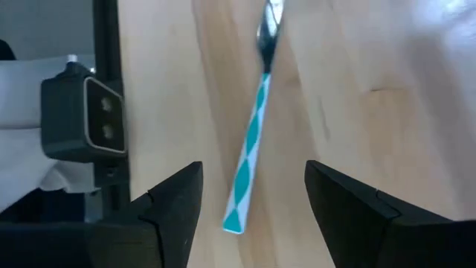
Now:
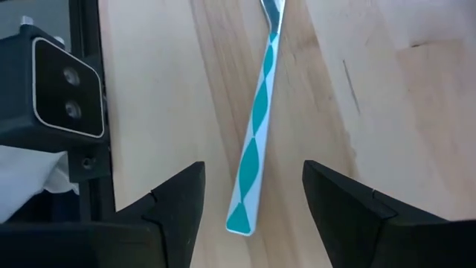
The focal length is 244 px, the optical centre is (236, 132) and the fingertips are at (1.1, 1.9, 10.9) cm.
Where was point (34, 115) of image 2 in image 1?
[85, 139]
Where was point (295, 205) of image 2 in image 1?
[276, 213]
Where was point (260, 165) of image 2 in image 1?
[250, 181]
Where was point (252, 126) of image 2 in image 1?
[246, 149]
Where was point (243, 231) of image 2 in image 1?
[236, 230]
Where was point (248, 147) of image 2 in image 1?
[241, 167]
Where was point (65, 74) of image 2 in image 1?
[102, 103]
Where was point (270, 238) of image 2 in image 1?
[256, 238]
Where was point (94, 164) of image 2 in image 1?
[115, 173]
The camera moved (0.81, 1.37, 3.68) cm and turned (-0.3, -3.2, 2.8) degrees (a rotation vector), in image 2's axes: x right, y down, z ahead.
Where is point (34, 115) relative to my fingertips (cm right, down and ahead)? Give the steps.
Match in image 1: (85, 139)
Lens distortion: small
With the camera's turn undone = (85, 139) rotated by (0.3, 3.2, -2.8) degrees = (104, 144)
Parallax in x = 104 - 34 = 70 px
Pixels from centre = 104 - 236 = -132 px
Depth = (focal length * move right - pixels from centre * move ahead) / parallax = (244 * 0.81 - (-132) * 3.68) / 70 = (197.64 - (-485.76)) / 70 = 683.4 / 70 = 9.8 cm
Right of the camera = (x - centre x) * depth / focal length = (34 - 236) * 9.8 / 244 = -8.1 cm
Down from the camera = (y - centre y) * depth / focal length = (115 - 132) * 9.8 / 244 = -0.7 cm
From the fingertips = (right, down, depth) - fingertips = (-8.1, -0.7, 9.8) - (1.1, 1.9, 10.9) = (-9.2, -2.6, -1.1) cm
Is that point where the fingertips would close? no
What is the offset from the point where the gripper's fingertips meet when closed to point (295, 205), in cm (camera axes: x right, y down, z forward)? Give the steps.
Match in image 1: (276, 213)
Lens distortion: small
With the camera's turn undone = (276, 213) rotated by (0.3, 3.2, -2.8) degrees = (294, 210)
Parallax in y = 210 - 205 = 5 px, too small to triangulate
Depth: about 13.3 cm
Right of the camera = (x - centre x) * depth / focal length = (295 - 236) * 13.3 / 244 = 3.2 cm
Down from the camera = (y - centre y) * depth / focal length = (205 - 132) * 13.3 / 244 = 4.0 cm
From the fingertips = (right, down, depth) - fingertips = (3.2, 4.0, 13.3) - (1.1, 1.9, 10.9) = (2.1, 2.1, 2.4) cm
Is that point where the fingertips would close? no
